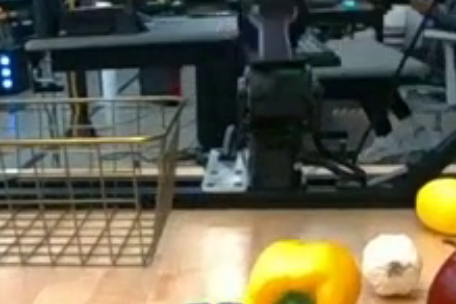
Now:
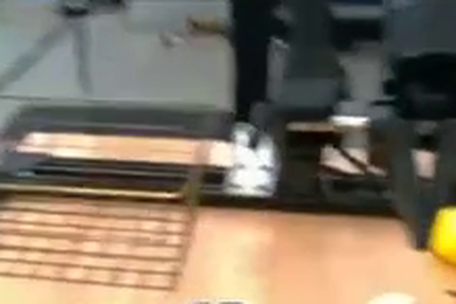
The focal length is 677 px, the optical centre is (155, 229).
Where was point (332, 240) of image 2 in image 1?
[313, 225]
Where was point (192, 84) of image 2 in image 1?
hidden
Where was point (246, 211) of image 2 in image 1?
[222, 211]
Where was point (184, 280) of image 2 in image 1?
[157, 259]
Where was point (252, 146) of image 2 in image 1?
[225, 159]
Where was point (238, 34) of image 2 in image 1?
[205, 94]
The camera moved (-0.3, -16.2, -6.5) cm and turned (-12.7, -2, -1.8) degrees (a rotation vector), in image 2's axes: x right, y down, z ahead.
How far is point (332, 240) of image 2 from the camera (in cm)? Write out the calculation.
Same point in image 1: (313, 225)
Lens distortion: small
Corrected for the turn = (313, 225) rotated by (12.7, 2, 1.8) degrees = (345, 77)
Disparity in y = 77 - 240 = -163 px
Pixels from centre = 77 - 229 = -152 px
Depth = (focal length · move down - pixels from centre · move ahead) / disparity = (677 · (-16.2) - (-152) · (-6.5)) / (-163) = (-10967.4 - 988) / (-163) = -11955.4 / (-163) = 73.3 cm
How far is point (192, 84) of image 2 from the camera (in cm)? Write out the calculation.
Same point in image 1: hidden, so can't triangulate
Depth ≈ 347.5 cm
